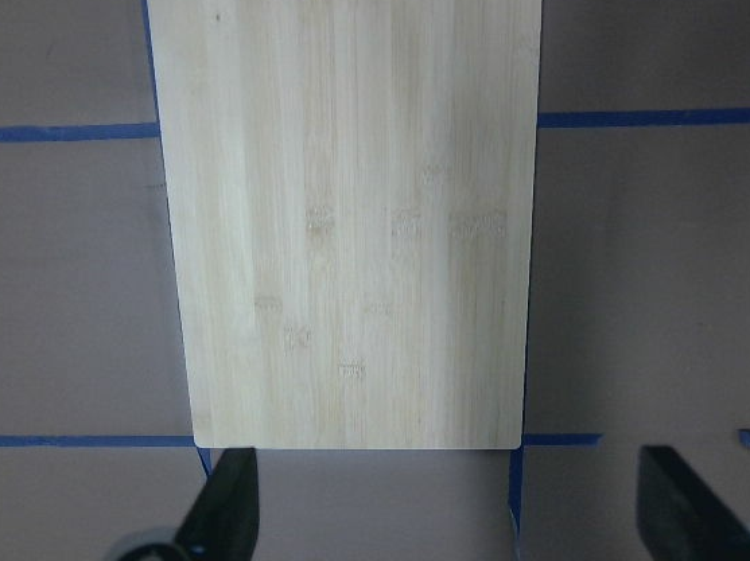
Input: Please state the horizontal and vertical adjustment that aligns the gripper's axis with the bamboo cutting board near 346,113. A rough figure will do.
Output: left 4 centimetres / up 11 centimetres
Input: Is the bamboo cutting board near 346,113 still farther away than 19 centimetres along the line the tool tip is pointing?
Output: yes
